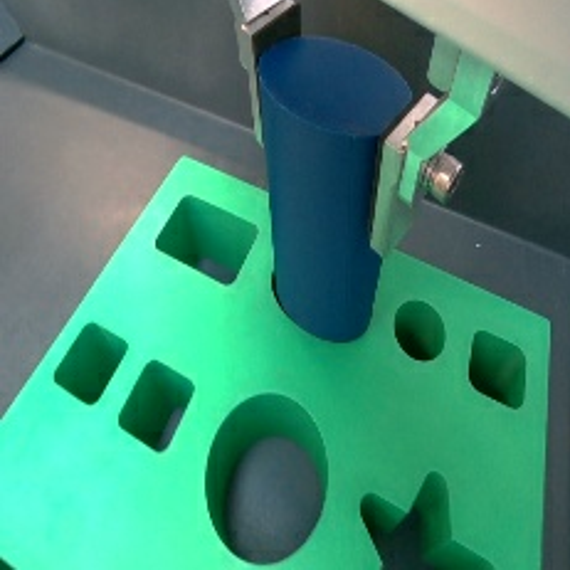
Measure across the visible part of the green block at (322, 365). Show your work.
Physical size ≈ 24.6 cm
Opposite edges: (40, 365), (546, 365)
Size in pixels = 546 - 40 = 506 px
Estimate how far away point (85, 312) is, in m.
0.197
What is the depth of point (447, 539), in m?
0.157
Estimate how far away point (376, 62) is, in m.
0.143
